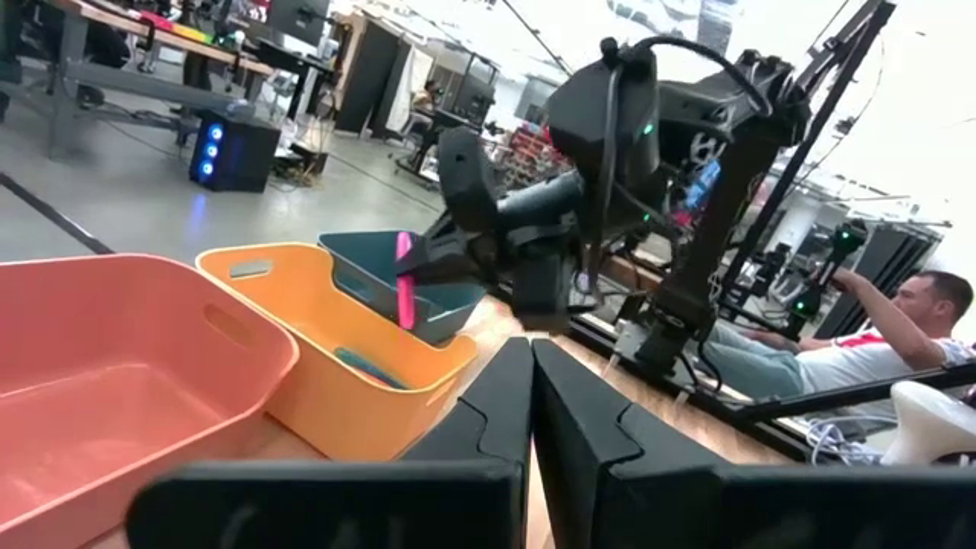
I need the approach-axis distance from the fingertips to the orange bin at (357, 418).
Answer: Around 16.7 cm forward.
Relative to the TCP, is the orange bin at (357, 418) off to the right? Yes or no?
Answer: No
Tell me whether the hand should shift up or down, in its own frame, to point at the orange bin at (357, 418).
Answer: It's down.
